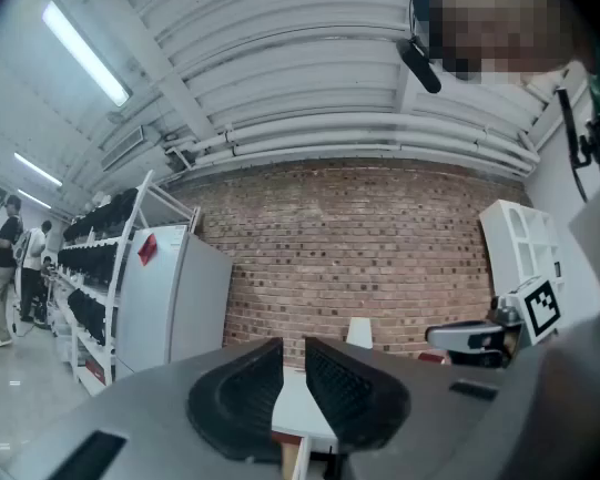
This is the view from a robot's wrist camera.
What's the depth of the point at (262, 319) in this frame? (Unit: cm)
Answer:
111.4 cm
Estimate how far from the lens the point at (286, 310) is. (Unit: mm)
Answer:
1116 mm
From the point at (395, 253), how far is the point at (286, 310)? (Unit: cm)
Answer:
89.9 cm
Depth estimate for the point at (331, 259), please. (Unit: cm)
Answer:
120.3 cm
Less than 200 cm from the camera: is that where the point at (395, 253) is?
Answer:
Yep
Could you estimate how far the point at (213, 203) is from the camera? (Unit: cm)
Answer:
161.1 cm
